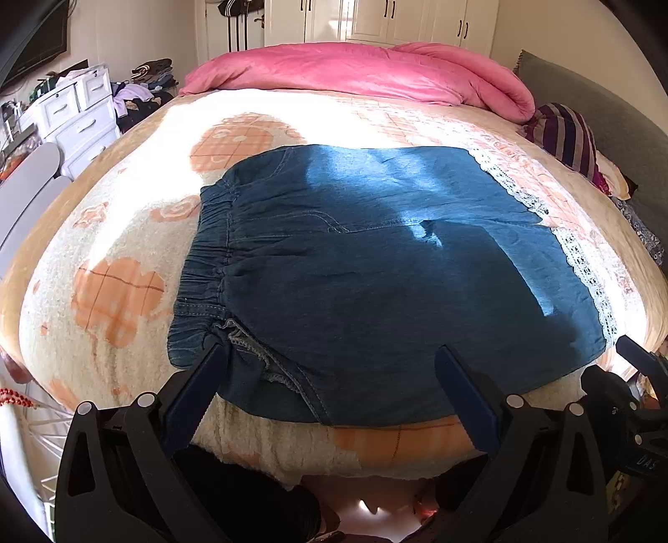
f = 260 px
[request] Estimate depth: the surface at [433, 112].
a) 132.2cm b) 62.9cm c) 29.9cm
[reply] b
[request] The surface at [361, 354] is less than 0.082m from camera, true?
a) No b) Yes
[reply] a
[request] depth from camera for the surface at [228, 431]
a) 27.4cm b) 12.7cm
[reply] b
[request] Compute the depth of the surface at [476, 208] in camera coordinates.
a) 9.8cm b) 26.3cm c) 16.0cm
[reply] b
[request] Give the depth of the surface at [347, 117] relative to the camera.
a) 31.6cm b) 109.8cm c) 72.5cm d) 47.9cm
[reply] d
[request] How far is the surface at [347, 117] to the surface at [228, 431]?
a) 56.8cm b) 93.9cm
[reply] a
